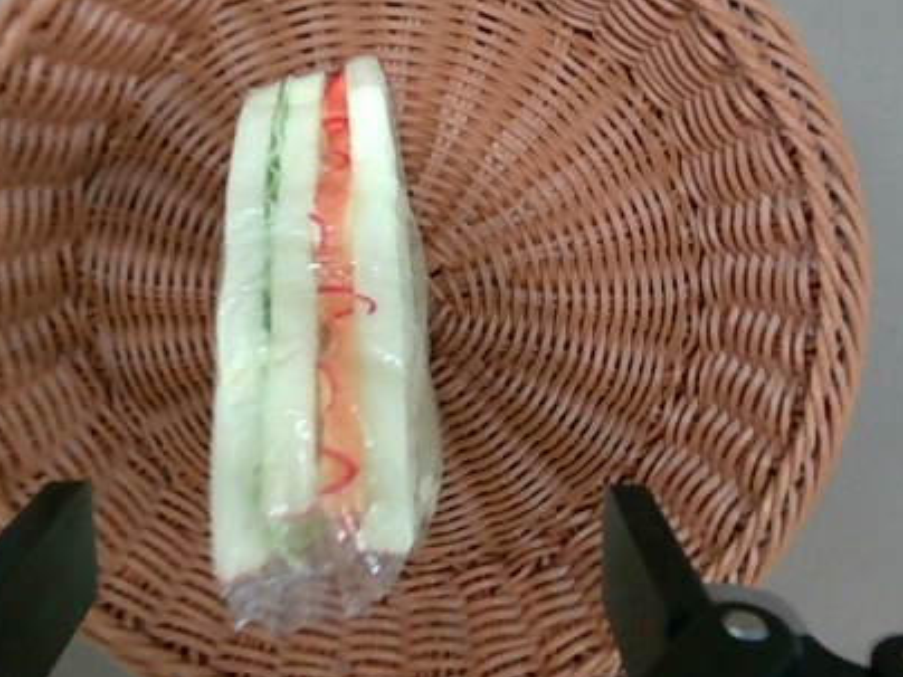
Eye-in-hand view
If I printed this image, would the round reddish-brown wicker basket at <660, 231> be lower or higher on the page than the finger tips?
Higher
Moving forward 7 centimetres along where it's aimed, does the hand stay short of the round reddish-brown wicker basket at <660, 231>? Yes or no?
Yes
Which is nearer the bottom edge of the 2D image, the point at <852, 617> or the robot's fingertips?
The point at <852, 617>
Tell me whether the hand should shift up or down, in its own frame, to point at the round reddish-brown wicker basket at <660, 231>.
up
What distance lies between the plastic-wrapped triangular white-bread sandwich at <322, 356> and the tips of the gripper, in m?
0.057
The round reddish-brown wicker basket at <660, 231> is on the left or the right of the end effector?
right
